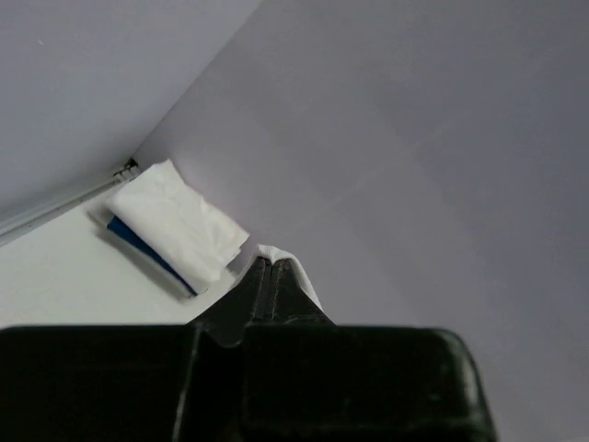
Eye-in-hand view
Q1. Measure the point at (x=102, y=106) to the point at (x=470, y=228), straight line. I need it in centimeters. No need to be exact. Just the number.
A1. 70

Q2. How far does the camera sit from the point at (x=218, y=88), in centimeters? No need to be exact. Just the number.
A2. 74

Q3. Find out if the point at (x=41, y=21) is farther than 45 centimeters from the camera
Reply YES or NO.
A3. NO

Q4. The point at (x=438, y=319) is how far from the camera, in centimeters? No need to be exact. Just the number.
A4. 83

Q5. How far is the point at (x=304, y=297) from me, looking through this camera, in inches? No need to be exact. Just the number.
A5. 4

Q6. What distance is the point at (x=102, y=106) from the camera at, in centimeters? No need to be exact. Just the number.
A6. 54

